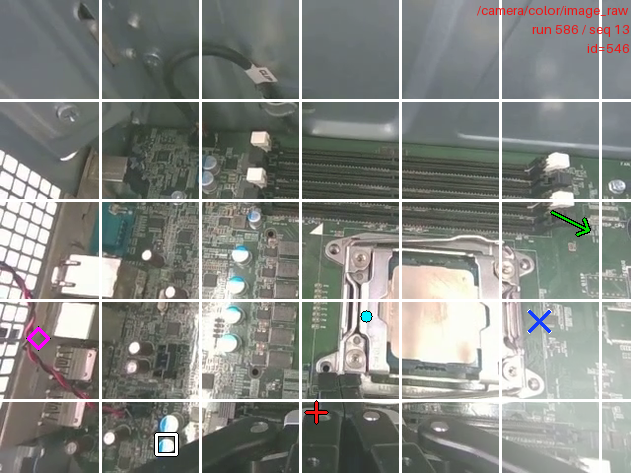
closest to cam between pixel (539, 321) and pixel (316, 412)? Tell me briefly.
Of pixel (539, 321) and pixel (316, 412), nearest the camera position is pixel (316, 412).

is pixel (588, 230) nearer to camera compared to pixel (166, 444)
no

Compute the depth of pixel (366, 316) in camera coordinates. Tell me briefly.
Measured from the camera, pixel (366, 316) is 7.0 inches away.

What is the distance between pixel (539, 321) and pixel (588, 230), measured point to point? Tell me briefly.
Measured in 3D, the distance from pixel (539, 321) to pixel (588, 230) is 2.2 inches.

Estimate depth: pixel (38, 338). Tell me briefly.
The range from the camera to pixel (38, 338) is 6.0 inches.

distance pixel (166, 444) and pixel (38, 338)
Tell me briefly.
The direct distance between pixel (166, 444) and pixel (38, 338) works out to 2.6 inches.

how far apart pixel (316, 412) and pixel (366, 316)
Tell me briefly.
The straight-line distance between pixel (316, 412) and pixel (366, 316) is 2.6 inches.

